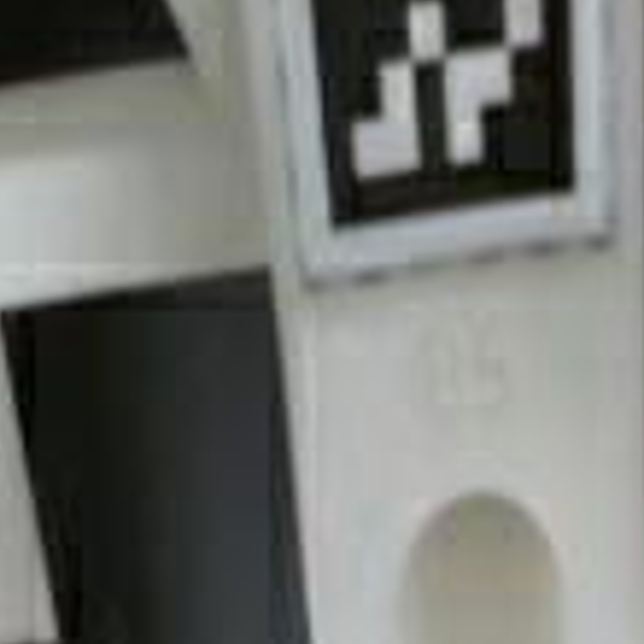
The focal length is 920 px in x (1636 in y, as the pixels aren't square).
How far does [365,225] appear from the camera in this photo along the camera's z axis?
7.9 centimetres

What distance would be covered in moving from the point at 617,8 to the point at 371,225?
2.3 centimetres

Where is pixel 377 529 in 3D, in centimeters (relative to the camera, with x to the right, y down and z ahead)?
(0.5, 1.1, 8.6)

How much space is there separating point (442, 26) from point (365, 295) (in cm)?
1.5

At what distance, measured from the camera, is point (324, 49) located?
7.5 cm

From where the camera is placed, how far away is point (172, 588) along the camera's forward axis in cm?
12.4

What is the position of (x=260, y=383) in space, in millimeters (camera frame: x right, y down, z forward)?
(-7, 4, 115)

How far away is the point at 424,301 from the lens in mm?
80

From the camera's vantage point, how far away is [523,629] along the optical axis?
9.0 cm

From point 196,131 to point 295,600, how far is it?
47 millimetres

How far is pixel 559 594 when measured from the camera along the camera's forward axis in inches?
3.43

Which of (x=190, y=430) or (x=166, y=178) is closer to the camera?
(x=166, y=178)

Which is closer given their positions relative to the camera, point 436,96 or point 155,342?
point 436,96

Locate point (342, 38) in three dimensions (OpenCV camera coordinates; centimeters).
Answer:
(0.2, -1.3, 7.4)

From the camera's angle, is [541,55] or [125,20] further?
[125,20]

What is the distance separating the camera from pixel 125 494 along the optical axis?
12.1cm

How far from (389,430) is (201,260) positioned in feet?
0.066

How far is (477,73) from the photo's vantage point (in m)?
0.074

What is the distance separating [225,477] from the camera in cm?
11.9

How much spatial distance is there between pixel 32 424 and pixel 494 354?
0.208 feet

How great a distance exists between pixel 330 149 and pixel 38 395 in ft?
0.182
